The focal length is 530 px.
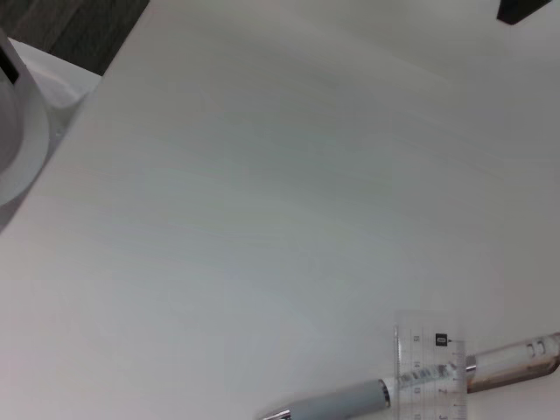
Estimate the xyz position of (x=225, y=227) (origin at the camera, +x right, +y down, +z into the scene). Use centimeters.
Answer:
(-2.7, 0.7, 23.5)

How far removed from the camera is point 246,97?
0.26 m

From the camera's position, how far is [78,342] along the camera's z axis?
21.3 cm

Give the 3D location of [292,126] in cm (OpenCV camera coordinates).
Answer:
(0.3, -4.1, 25.5)

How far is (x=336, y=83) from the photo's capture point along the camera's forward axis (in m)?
0.27

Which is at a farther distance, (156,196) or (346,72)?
(346,72)

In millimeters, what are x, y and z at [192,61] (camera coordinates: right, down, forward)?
(-45, -73, 260)

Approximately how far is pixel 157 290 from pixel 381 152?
0.12 metres

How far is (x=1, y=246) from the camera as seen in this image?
0.22 metres

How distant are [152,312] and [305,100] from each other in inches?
4.85

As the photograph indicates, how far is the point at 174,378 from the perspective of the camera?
213 millimetres

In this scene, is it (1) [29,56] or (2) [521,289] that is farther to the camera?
(1) [29,56]

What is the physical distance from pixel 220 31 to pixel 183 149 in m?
0.07

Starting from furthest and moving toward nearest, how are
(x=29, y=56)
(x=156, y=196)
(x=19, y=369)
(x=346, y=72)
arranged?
(x=29, y=56) → (x=346, y=72) → (x=156, y=196) → (x=19, y=369)

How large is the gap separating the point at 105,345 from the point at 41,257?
0.151 feet

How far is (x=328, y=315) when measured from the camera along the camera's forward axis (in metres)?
0.23

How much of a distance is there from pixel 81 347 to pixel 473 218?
0.593ft

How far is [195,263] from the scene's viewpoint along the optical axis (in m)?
0.23

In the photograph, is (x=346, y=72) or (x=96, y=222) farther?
(x=346, y=72)

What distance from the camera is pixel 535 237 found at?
25.1 centimetres

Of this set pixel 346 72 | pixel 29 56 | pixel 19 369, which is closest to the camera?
pixel 19 369

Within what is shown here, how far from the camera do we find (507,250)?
24.7cm

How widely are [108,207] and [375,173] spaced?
4.83 inches
